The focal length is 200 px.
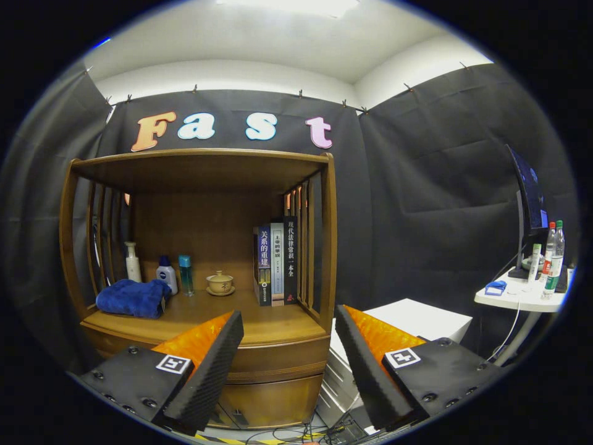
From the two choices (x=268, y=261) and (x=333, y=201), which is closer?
(x=333, y=201)

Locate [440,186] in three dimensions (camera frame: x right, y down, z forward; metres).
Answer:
(0.815, -0.239, 0.913)

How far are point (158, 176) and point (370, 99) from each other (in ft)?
6.375

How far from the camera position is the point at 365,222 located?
4.340ft

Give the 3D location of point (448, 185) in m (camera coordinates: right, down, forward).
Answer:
(0.840, -0.246, 0.863)

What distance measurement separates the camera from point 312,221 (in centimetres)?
46.4

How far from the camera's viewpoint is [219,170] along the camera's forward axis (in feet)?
1.330

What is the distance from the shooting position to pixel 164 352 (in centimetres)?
6.5

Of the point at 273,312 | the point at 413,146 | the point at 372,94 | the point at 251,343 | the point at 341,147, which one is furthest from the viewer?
the point at 372,94

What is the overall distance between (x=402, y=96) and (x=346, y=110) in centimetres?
52.2

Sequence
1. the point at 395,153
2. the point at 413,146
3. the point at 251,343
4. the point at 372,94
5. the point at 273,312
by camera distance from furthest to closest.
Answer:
1. the point at 372,94
2. the point at 395,153
3. the point at 413,146
4. the point at 273,312
5. the point at 251,343

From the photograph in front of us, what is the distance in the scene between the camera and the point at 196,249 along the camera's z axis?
2.005 ft

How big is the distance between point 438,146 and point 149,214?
58.01 inches

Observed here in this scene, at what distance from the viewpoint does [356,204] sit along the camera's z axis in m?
1.315

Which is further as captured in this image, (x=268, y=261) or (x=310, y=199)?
(x=268, y=261)

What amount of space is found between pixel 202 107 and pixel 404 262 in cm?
174.6

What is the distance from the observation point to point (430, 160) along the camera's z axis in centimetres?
96.4

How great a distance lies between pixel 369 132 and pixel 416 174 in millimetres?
601

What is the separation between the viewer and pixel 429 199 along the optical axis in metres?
0.980

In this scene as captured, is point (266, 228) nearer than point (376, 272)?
Yes

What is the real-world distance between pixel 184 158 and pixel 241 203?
1.198ft

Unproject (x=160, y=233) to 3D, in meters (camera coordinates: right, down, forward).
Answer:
(-0.455, 0.039, 0.571)

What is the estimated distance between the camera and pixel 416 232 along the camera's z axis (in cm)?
104.4
